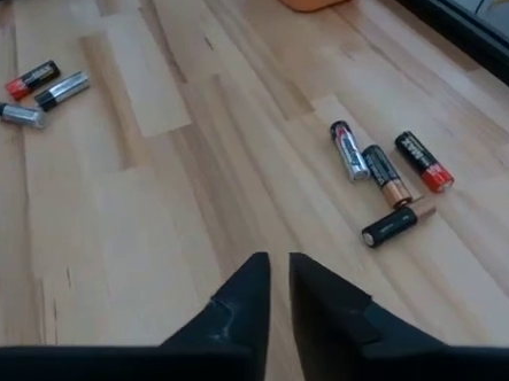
The forward offset of the red-capped battery @ (x=46, y=71) from the gripper's fingertips along the gripper's axis is 26.4 cm.
The photo places the silver battery @ (x=18, y=115) at a depth of 30.8 cm.
Relative to my fingers, the red-capped battery @ (x=46, y=71) is on my left.
The sideways correction needed to align the end effector with the silver battery @ (x=18, y=115) is 19.5 cm left.
For the jaws to point directly at the silver battery @ (x=18, y=115), the camera frame direction is up.
